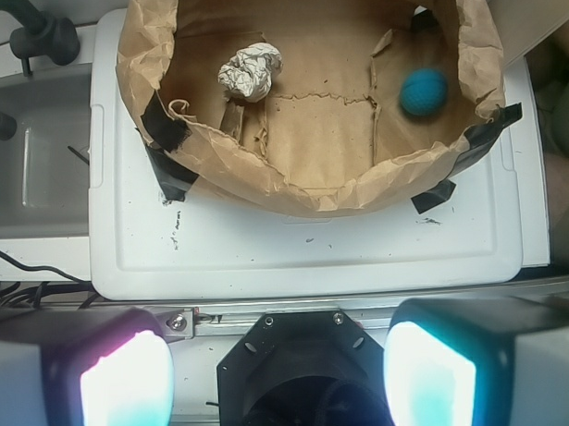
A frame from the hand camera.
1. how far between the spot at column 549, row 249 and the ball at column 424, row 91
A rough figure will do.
20 cm.
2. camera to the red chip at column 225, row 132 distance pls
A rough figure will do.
The camera can't see the red chip from here.
